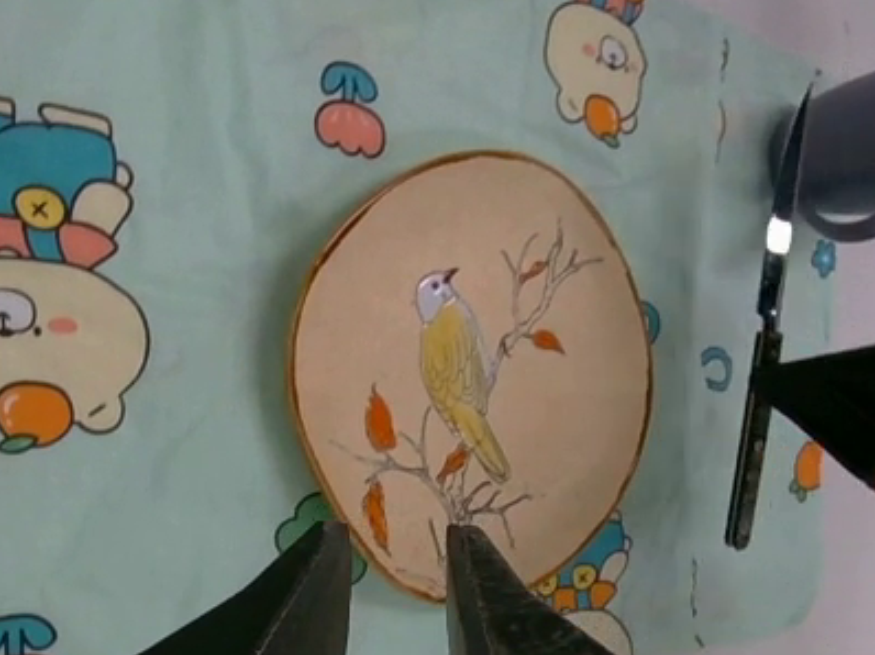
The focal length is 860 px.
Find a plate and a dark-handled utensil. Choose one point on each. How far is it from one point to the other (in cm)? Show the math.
Plate: at (471, 365), depth ≈ 39.3 cm
Dark-handled utensil: at (788, 174), depth ≈ 49.6 cm
Offset across the image ≈ 22.5 cm
Depth offset = 49.6 - 39.3 = 10.3 cm
Distance = sqrt(offset across the image^2 + depth offset^2) = sqrt(22.5^2 + 10.3^2) = 24.7 cm
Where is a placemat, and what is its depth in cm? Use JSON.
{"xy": [64, 141], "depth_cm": 29.7}
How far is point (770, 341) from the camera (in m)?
0.429
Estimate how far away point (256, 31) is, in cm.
33.3
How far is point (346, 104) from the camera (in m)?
0.356
